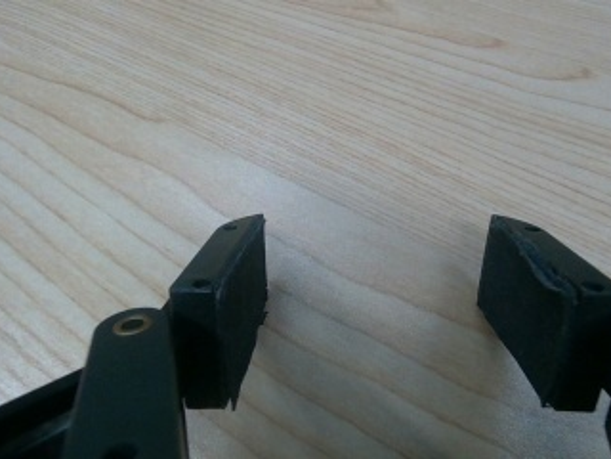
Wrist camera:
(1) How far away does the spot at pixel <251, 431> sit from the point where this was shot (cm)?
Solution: 9.4 cm
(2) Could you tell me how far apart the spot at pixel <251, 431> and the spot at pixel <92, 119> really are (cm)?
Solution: 11.5 cm
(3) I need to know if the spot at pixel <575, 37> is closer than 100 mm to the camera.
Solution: No
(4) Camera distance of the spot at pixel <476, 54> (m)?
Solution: 0.151 m
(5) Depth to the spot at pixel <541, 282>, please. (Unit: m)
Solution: 0.069 m
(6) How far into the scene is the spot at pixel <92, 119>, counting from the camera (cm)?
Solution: 14.6 cm
